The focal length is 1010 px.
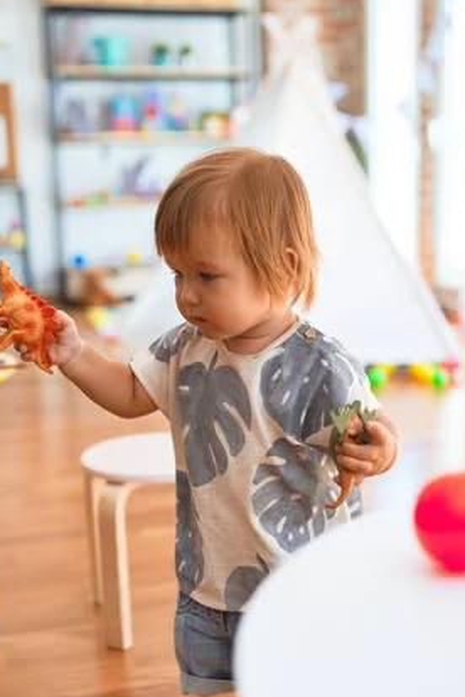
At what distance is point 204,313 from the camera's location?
37.1 inches

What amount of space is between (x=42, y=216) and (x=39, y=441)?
3518 mm

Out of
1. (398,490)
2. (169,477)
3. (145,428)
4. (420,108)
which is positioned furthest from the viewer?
(420,108)

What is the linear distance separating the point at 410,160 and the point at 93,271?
195 cm

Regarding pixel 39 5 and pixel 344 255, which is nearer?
pixel 344 255

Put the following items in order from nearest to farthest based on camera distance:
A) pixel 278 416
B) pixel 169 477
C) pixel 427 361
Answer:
1. pixel 278 416
2. pixel 169 477
3. pixel 427 361

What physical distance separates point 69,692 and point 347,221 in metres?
2.32

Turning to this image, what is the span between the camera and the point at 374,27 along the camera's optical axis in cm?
597

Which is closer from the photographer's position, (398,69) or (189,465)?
(189,465)

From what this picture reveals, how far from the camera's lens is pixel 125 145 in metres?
6.20

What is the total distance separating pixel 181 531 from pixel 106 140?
506 cm

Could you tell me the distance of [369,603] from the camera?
0.55 m

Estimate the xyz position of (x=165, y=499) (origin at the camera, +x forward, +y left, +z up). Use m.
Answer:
(2.33, 0.15, -0.35)

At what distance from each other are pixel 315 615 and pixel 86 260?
576 centimetres

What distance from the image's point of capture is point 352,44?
6232 mm

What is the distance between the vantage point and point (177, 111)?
6.10 meters

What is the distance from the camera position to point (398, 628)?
520mm

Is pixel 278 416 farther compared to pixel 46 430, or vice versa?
pixel 46 430

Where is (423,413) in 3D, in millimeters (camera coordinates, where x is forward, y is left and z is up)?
(3099, -592, -200)

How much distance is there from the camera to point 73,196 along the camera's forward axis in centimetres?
619

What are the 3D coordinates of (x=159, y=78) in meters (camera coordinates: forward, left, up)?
(6.06, 0.43, 1.59)

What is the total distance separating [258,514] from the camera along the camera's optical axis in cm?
101

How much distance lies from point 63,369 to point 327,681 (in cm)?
60
